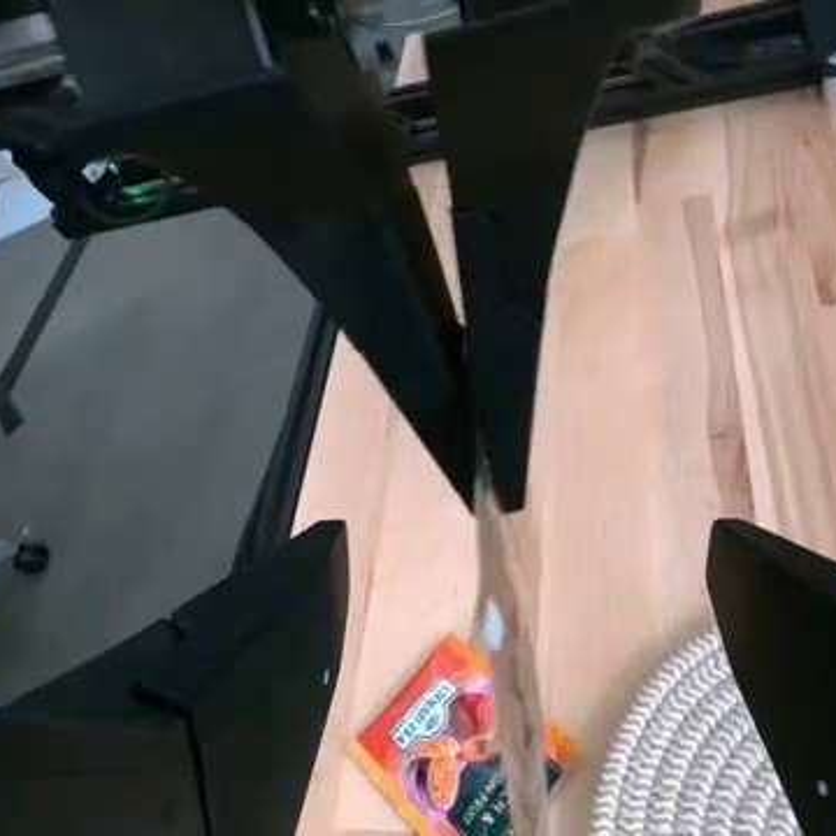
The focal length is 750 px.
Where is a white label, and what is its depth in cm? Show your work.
Position in the image: (423, 721)
Edges: (400, 748), (454, 688)
Size in the image = √((454 - 400)² + (748 - 688)²) = 81 px
Real size ≈ 3.3 cm
Distance from the camera = focal length · real size / size in the image = 750 · 3.3 / 81 = 30.6 cm
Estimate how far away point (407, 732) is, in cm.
31.2
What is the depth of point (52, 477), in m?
1.70
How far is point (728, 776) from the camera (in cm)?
26.4
